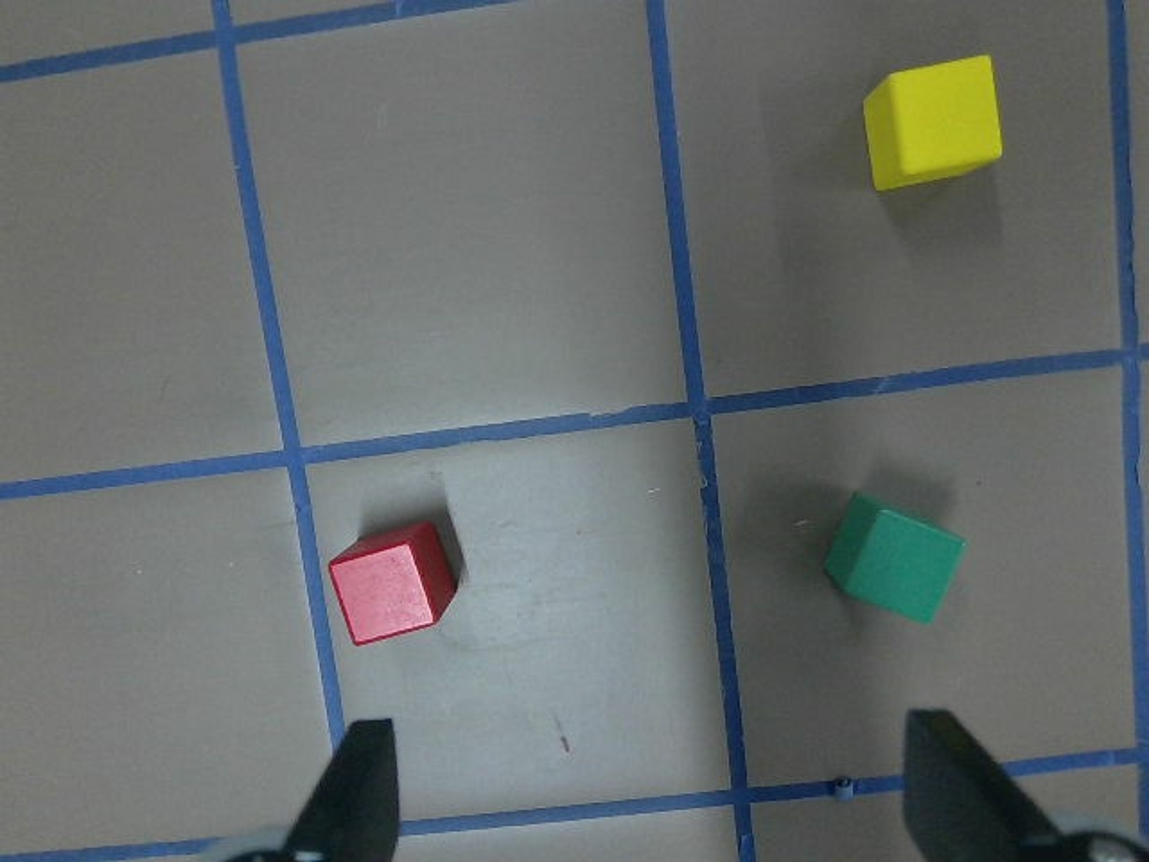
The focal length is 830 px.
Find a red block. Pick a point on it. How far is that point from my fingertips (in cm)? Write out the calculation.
Where the fingertips would meet: at (643, 732), depth: about 16.0 cm
Red block: at (392, 579), depth: about 44.4 cm
Forward = object depth - fingertip depth = 44.4 - 16.0 = 28.4 cm
Right of the fingertips: about -11.3 cm
Down from the fingertips: about 2.1 cm
Total distance = sqrt(forward^2 + right^2 + down^2) = sqrt(28.4^2 + (-11.3)^2 + 2.1^2) = 30.6 cm
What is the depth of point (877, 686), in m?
0.497
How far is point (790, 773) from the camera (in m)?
0.505
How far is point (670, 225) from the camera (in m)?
0.470
